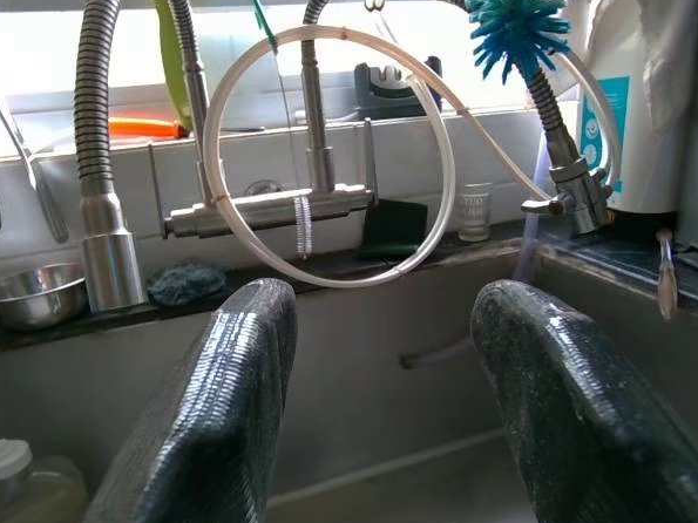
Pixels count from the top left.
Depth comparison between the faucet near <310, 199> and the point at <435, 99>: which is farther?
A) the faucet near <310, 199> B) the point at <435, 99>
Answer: B
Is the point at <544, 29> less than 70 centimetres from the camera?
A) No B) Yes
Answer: B
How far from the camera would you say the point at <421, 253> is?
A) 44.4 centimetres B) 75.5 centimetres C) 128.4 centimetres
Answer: A
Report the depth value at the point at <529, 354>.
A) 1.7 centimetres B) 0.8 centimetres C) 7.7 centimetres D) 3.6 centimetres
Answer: C
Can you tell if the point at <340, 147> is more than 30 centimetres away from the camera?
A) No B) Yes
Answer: B
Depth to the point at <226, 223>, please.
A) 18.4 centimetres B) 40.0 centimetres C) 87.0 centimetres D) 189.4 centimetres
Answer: B
